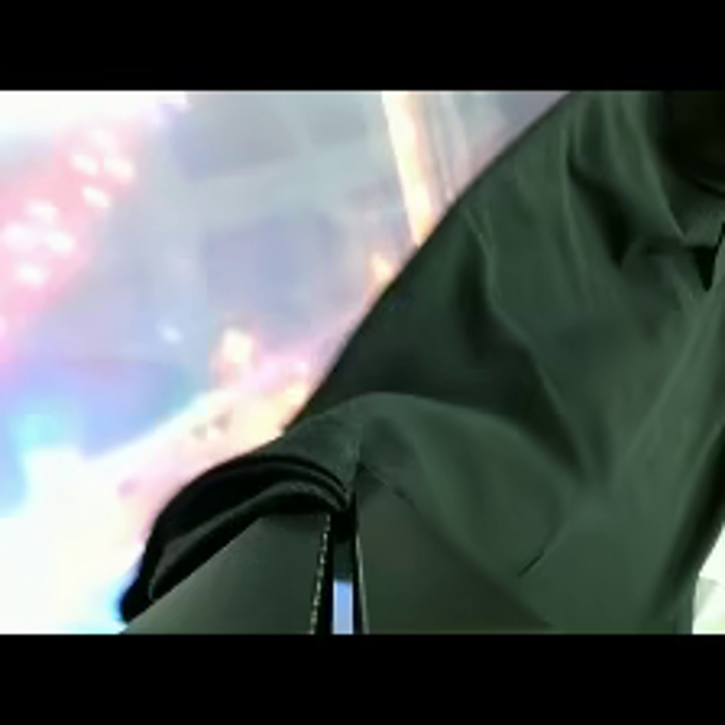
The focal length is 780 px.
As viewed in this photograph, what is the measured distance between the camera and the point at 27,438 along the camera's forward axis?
22.8cm

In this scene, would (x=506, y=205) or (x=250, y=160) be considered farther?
(x=506, y=205)

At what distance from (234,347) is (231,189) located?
5.5cm

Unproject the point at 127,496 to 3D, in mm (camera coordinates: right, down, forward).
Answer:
(-68, 40, 253)

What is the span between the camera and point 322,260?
302mm

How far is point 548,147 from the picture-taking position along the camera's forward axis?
396 millimetres

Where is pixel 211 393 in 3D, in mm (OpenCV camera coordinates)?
(-44, 6, 272)

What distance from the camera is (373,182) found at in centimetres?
31.8

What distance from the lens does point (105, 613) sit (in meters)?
0.252

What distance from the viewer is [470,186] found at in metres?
0.365

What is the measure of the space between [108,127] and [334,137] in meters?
0.095

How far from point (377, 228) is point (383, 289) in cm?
2.6

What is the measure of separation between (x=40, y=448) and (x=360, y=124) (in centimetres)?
17.5

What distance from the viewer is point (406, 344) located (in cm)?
33.3

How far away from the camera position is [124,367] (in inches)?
9.76

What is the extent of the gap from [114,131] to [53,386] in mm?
80

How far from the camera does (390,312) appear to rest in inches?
13.15

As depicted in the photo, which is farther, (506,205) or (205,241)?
(506,205)

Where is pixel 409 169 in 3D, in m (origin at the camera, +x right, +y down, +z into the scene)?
(0.030, -0.088, 0.332)

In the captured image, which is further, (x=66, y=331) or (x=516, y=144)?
(x=516, y=144)

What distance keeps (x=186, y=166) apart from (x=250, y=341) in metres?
0.065
